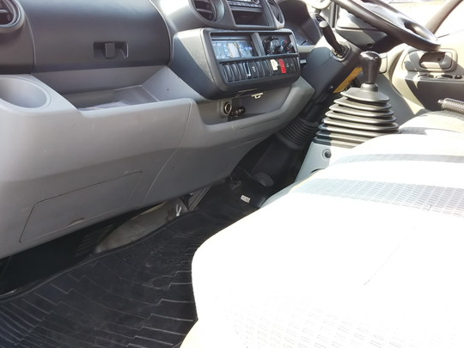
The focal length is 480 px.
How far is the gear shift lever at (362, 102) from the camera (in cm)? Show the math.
Opposite edges: (375, 52), (320, 144)
Physical size ~ 25.1 cm
Size in pixels = sqrt((375 - 320)**2 + (144 - 52)**2) = 107 px
Distance from the camera = focal length * physical size / size in pixels = 480 * 25.1 / 107 = 112.6 cm
